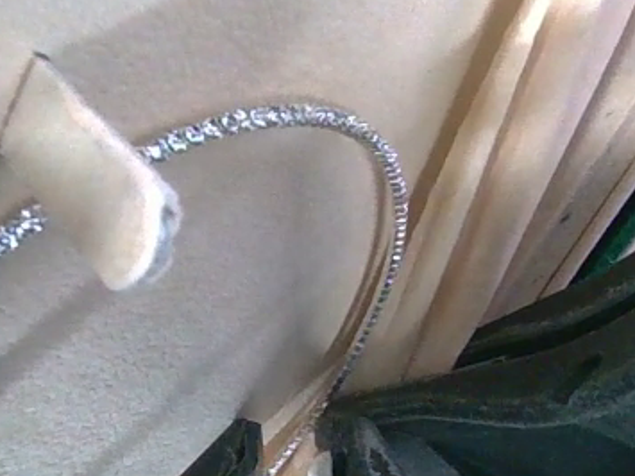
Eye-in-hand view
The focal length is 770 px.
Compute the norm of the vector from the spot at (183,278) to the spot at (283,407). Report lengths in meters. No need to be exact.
0.05 meters
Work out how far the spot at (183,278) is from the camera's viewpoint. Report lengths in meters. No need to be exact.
0.11 meters
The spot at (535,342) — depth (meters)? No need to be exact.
0.13 meters
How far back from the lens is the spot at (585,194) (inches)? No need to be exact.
6 inches
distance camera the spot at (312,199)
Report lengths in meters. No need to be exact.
0.12 meters
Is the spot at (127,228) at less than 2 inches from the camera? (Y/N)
N
